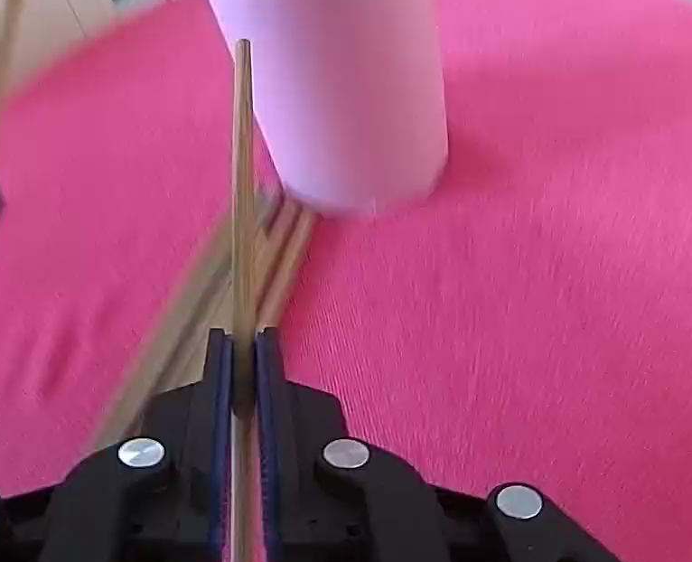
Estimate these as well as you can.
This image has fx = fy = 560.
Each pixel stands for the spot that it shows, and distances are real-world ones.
Q: How far is it from the point at column 154, row 442 over to the point at column 27, row 14?
A: About 20.1 inches, straight-line.
Q: Compared to the point at column 687, row 210, how much farther from the lens is the point at column 218, row 212?
A: Depth difference is 1.7 inches.
Q: Compare the point at column 308, row 475 with the point at column 222, row 204: which one is closer to the camera?
A: That's the point at column 308, row 475.
Q: which is nearer, the point at column 347, row 312 or the point at column 154, row 442
A: Closer: the point at column 154, row 442
Q: Guess how far the point at column 27, row 14 is from the lens.
A: About 16.5 inches.
